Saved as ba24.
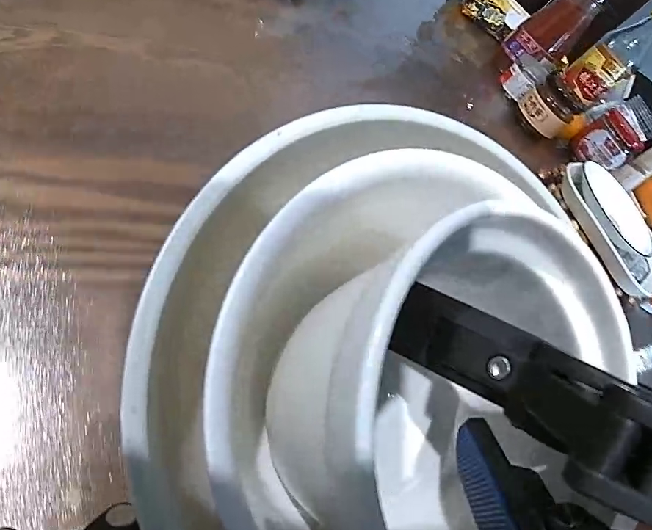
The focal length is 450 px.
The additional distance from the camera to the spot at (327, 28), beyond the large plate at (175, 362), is 0.304 meters.
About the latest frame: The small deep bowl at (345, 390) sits 0.063 meters from the camera.
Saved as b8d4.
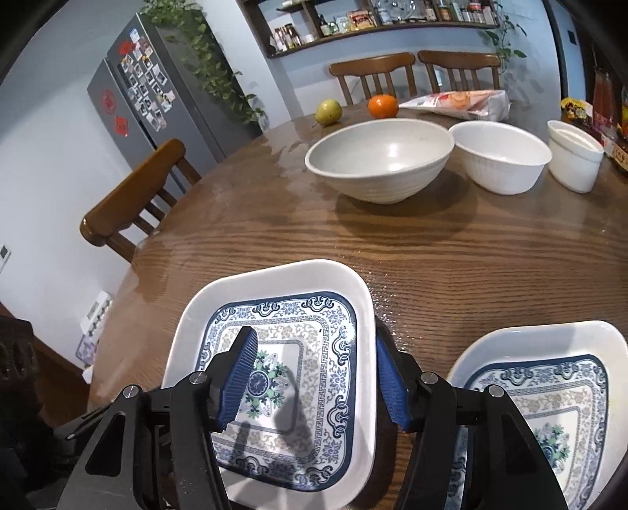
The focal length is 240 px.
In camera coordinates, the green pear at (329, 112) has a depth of 0.441 meters.
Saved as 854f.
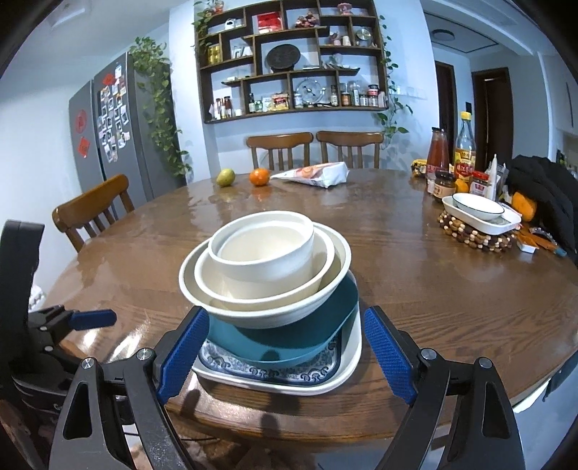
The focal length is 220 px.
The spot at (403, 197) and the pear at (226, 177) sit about 0.532 meters from each other.
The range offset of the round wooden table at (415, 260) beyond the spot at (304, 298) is 0.128 meters.
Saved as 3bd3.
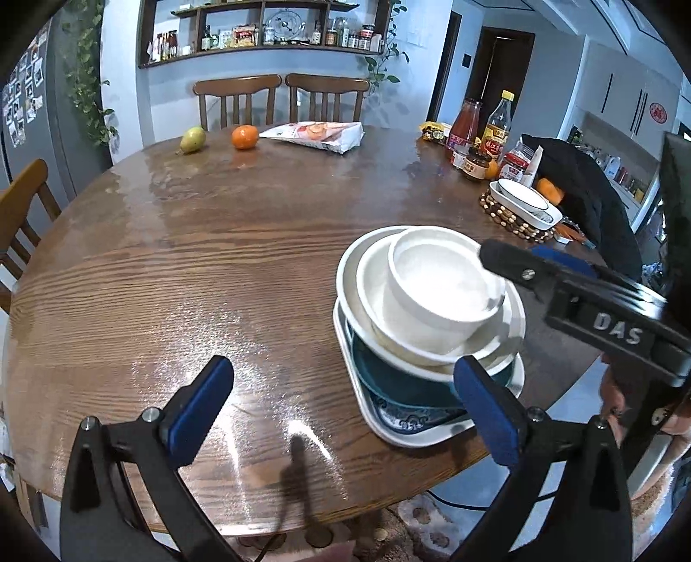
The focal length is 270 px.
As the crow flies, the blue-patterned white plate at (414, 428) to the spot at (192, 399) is 0.147 meters.
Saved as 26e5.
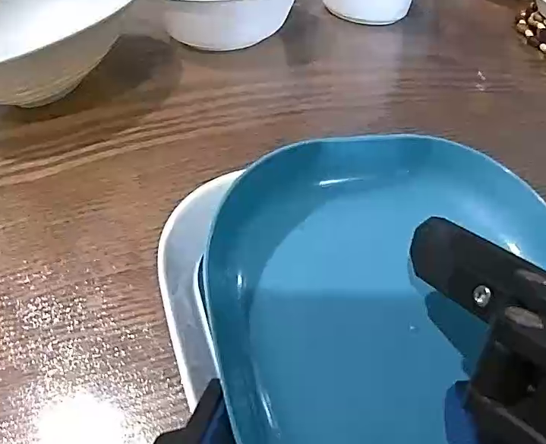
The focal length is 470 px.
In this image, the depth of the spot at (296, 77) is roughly 0.282 meters.
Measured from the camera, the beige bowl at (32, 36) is 0.288 meters away.
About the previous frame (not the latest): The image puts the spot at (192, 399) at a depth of 0.074 meters.
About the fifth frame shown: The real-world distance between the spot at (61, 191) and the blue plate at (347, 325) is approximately 0.156 meters.
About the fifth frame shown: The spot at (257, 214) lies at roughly 0.150 meters from the camera.
